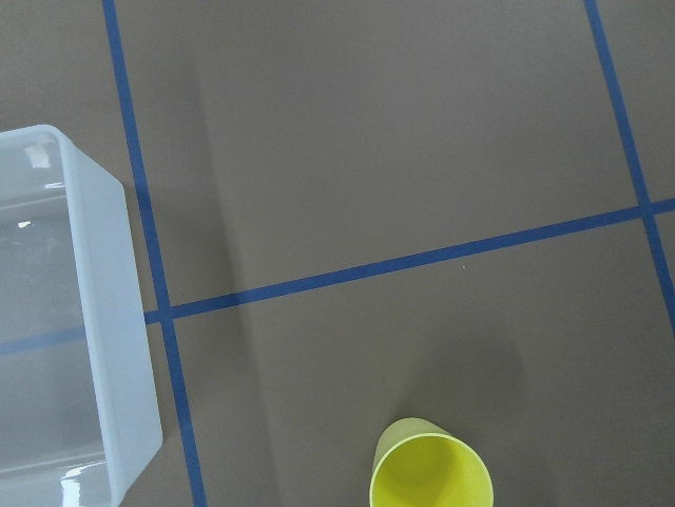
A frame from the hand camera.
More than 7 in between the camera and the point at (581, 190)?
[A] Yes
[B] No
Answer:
A
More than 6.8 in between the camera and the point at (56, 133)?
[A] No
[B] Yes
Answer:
B
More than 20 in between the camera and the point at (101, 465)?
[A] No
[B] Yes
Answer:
A
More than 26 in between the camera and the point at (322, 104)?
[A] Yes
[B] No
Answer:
B
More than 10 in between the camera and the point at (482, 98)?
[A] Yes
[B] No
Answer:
A
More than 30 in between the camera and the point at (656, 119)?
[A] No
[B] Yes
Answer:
A
